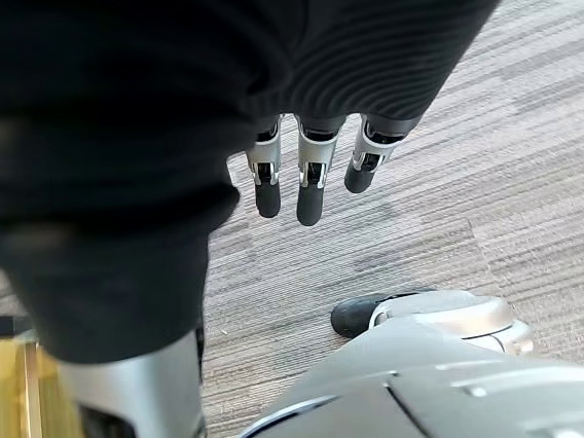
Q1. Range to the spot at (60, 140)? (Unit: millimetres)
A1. 38

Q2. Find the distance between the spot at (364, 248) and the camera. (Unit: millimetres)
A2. 540

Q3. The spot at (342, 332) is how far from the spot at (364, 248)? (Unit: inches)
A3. 5.8

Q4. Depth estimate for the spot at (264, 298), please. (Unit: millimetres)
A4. 564

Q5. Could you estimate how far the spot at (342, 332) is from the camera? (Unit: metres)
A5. 0.514

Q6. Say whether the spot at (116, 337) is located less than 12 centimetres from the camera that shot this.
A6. Yep

